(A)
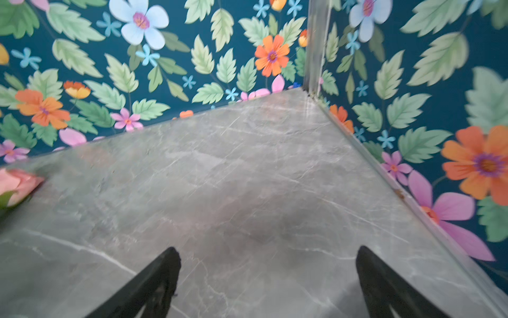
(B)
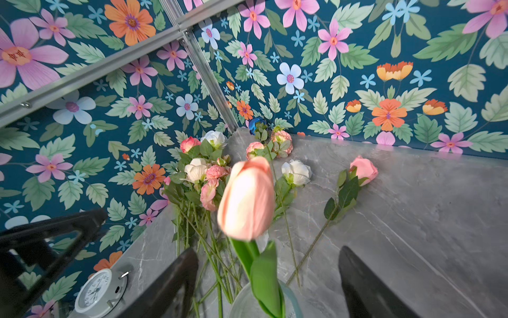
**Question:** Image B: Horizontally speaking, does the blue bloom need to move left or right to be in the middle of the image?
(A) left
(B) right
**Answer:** (A) left

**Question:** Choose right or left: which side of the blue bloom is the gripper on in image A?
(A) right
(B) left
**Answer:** (A) right

